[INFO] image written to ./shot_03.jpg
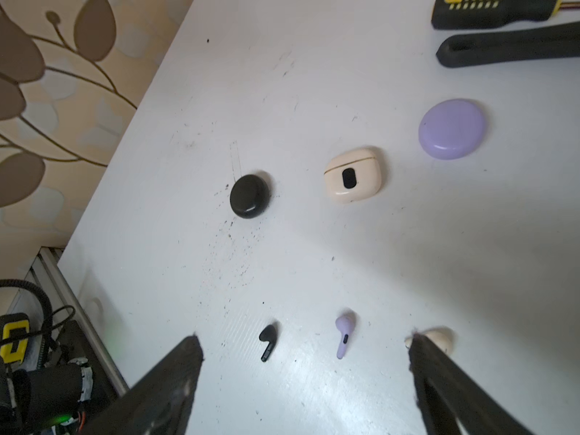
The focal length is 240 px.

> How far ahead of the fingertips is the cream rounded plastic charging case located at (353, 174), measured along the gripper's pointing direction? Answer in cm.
~15.3 cm
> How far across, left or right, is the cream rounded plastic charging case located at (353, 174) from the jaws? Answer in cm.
4.7 cm right
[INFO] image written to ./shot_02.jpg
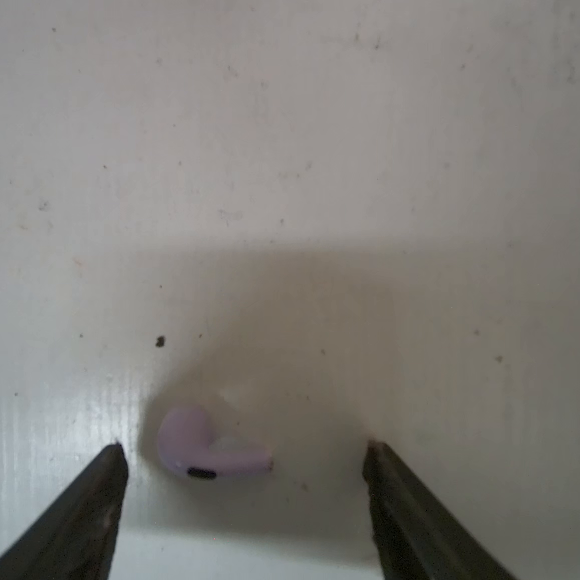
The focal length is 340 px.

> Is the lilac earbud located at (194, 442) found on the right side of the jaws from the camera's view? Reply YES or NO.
NO
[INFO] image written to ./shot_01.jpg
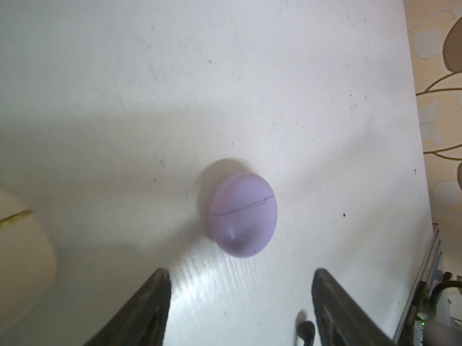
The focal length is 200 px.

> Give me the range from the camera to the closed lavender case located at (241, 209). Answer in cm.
~11.7 cm
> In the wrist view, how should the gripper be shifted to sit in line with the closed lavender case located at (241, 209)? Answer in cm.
0.1 cm right, then 1.4 cm up
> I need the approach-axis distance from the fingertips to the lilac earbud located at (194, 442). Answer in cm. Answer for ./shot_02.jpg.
~0.7 cm
